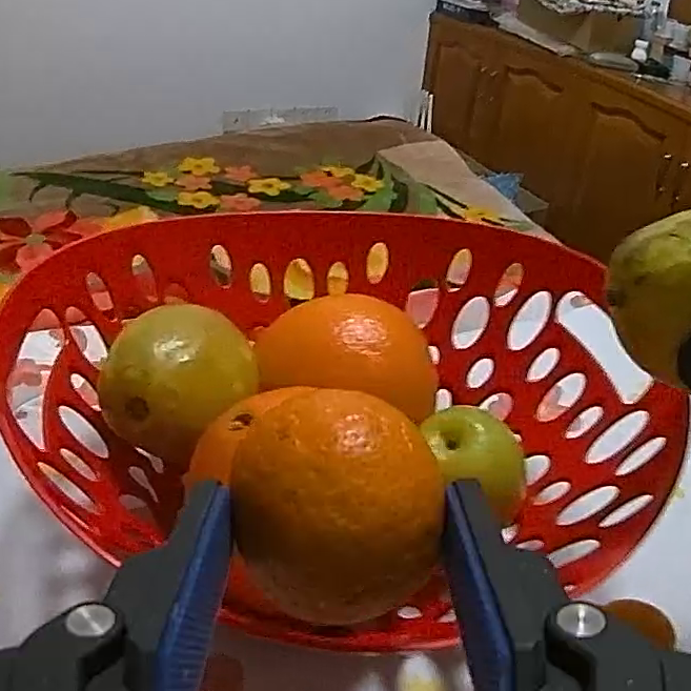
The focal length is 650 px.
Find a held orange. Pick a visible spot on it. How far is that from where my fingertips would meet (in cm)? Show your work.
Where the fingertips would meet: pixel (339, 496), depth ~ 13.1 cm
Held orange: pixel (336, 504), depth ~ 10.6 cm
Ahead = object depth - fingertip depth = 10.6 - 13.1 = -2.5 cm
Right of the fingertips ~ -0.1 cm
Down from the fingertips ~ -0.5 cm
Distance = sqrt(ahead**2 + right**2 + down**2) = sqrt((-2.5)**2 + (-0.1)**2 + (-0.5)**2) = 2.6 cm
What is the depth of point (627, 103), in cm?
149.5
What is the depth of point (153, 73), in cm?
187.8
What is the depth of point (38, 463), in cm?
17.7
